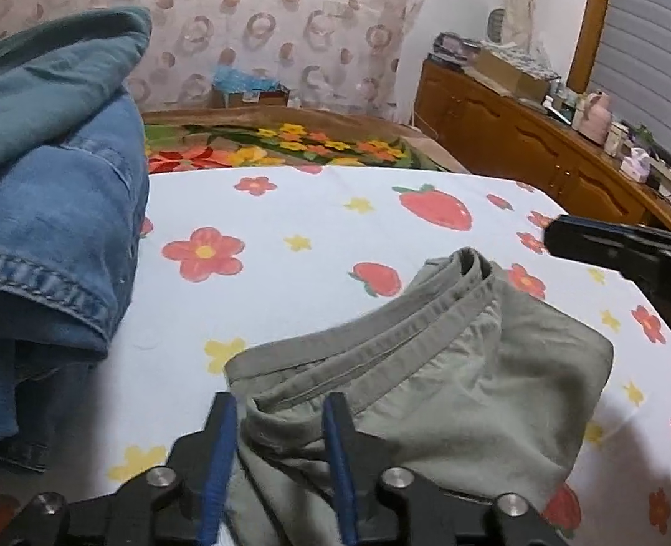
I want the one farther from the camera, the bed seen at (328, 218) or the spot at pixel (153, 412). the bed seen at (328, 218)
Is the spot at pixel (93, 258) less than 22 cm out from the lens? yes
